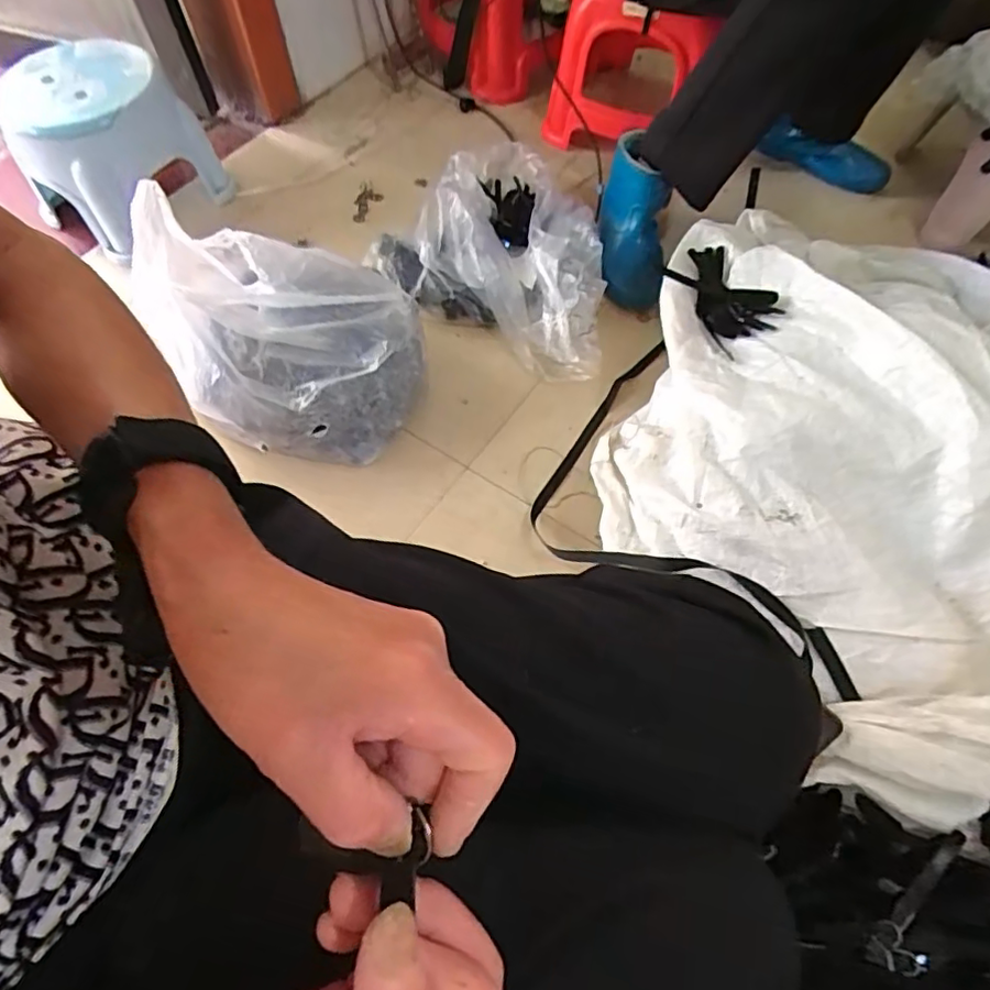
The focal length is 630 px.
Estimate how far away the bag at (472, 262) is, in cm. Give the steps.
Edge pixels: (419, 215), (600, 361)
Actual size: about 34.6 cm
Apparent size = sqrt((600 - 419)^2 + (361 - 215)^2) = 233 px
Distance = focal length * actual size / apparent size = 630 * 34.6 / 233 = 93.6 cm
